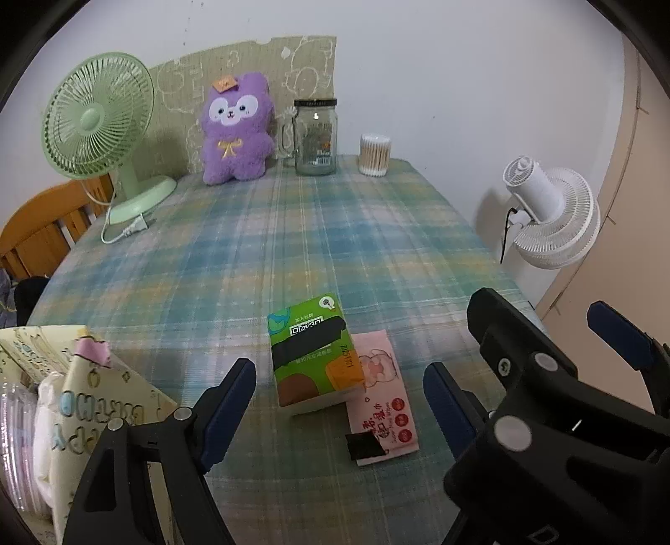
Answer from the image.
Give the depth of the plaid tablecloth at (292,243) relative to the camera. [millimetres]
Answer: It's 277 mm away.
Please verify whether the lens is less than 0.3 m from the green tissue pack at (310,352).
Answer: yep
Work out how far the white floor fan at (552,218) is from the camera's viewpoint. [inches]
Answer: The white floor fan at (552,218) sits about 16.9 in away.
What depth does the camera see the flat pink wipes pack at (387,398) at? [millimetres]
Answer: It's 153 mm away.
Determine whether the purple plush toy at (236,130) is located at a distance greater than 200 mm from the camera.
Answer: yep
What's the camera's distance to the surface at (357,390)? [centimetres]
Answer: About 14.6 cm.
